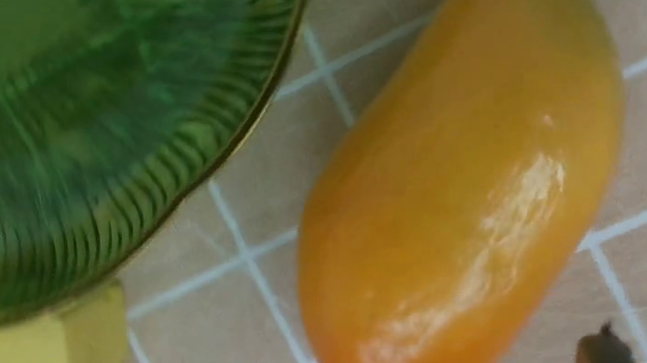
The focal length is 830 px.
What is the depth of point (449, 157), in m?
0.198
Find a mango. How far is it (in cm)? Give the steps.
Position in the image: (462, 192)
Edge pixels: (359, 120), (564, 266)
Size in the image = sqrt((564 - 359)**2 + (266 - 120)**2) = 252 px
Real size ~ 6.3 cm
Depth = focal length * real size / size in the image = 830 * 6.3 / 252 = 20.8 cm
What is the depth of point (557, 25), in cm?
19.8
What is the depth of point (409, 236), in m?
0.200
